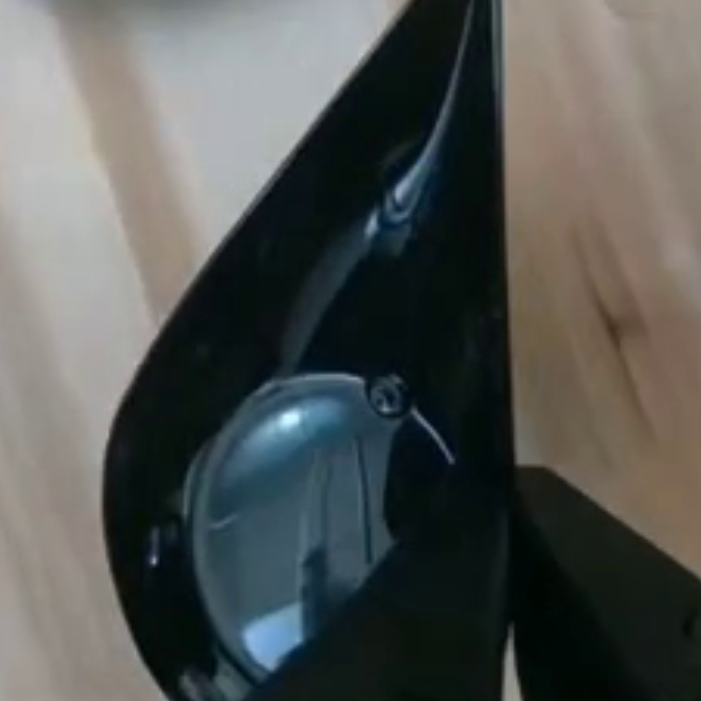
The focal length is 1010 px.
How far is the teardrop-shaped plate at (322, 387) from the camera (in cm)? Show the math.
Actual span ≈ 3.6 cm
Edge pixels: (237, 228), (508, 438)
Apparent span = √((508 − 237)² + (438 − 228)²) = 343 px
Distance = focal length × actual span / apparent span = 1010 × 3.6 / 343 = 10.6 cm
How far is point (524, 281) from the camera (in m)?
0.127
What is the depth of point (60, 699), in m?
0.155
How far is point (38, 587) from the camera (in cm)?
15.3
